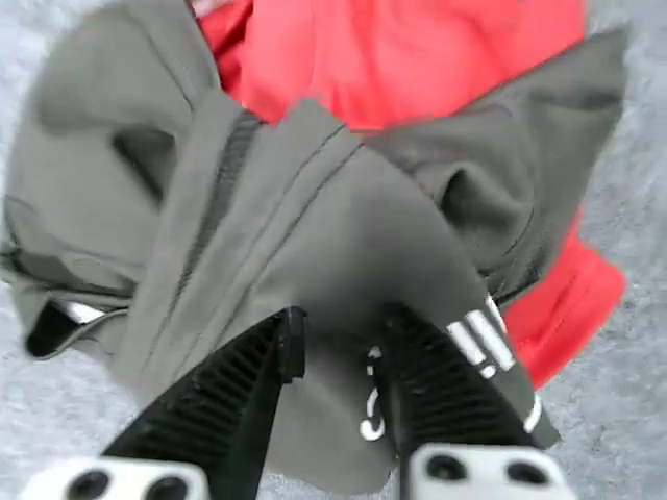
Which has the larger distance to the camera, point [591, 296] or point [245, 438]? -> Point [591, 296]
How far is the red shirt at [386, 52] from where the picture was taken? -> About 157mm
What's the distance to point [659, 189] from the camera position? -> About 167mm
Tell me the distance from the viewpoint to point [409, 51]. -> About 157mm
Quick one: depth of point [620, 236]? -> About 174mm
Out of point [237, 425] and point [607, 75], which is closer in? -> Point [237, 425]
Now find how far the red shirt at [386, 52] is from point [607, 75]. -> About 70mm
